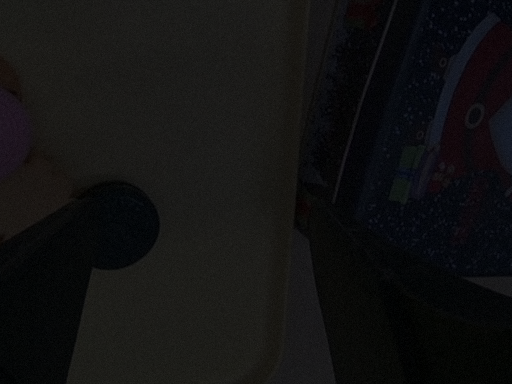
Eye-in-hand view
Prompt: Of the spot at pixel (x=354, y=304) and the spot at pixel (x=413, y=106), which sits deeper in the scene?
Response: The spot at pixel (x=413, y=106).

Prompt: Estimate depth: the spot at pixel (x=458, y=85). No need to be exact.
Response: 10 in.

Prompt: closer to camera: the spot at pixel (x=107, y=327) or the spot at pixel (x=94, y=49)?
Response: The spot at pixel (x=94, y=49).

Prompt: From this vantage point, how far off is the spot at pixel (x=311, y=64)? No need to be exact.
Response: 11 in.

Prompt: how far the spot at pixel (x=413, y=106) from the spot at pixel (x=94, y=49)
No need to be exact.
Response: 6 in.

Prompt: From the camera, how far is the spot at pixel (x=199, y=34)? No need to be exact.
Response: 10 in.

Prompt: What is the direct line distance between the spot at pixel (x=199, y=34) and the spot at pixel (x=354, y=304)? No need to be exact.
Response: 7 in.

